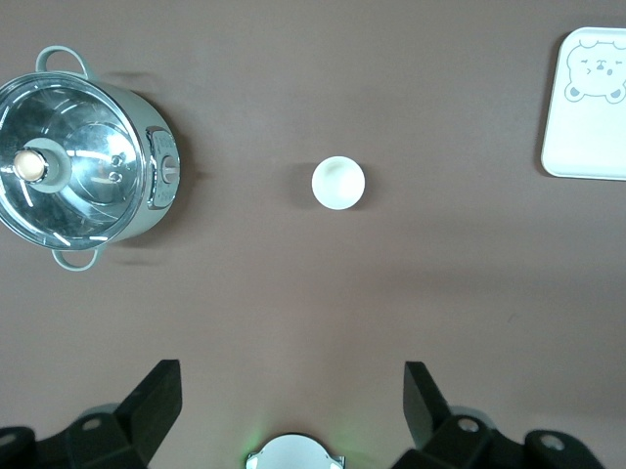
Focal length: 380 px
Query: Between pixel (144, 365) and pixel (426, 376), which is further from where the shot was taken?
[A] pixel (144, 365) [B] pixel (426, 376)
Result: [A] pixel (144, 365)
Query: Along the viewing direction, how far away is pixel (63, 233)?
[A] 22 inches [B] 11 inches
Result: [A] 22 inches
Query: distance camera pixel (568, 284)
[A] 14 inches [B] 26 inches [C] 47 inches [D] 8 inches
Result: [B] 26 inches
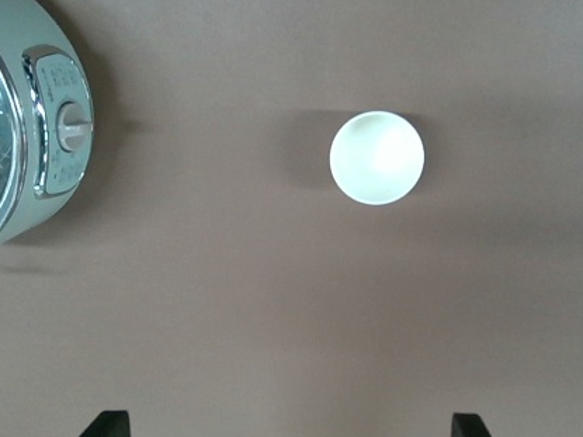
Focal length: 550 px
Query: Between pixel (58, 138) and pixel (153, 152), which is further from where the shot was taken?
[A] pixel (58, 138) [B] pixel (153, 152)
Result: [B] pixel (153, 152)
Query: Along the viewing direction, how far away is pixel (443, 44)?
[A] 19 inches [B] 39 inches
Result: [A] 19 inches
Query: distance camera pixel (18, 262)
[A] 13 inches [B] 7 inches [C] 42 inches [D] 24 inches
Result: [D] 24 inches
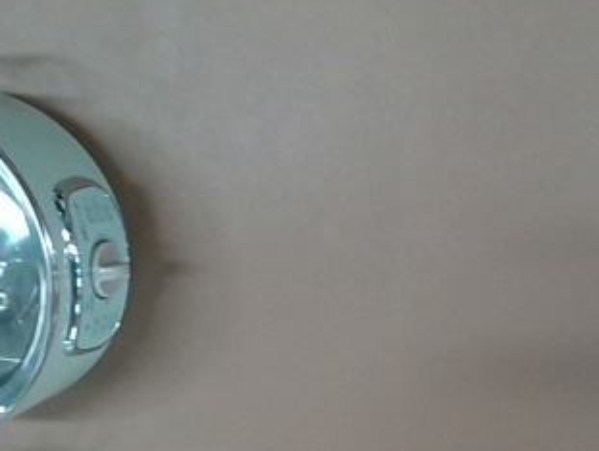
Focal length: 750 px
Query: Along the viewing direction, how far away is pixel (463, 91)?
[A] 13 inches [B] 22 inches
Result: [B] 22 inches
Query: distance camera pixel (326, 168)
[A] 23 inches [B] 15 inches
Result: [A] 23 inches
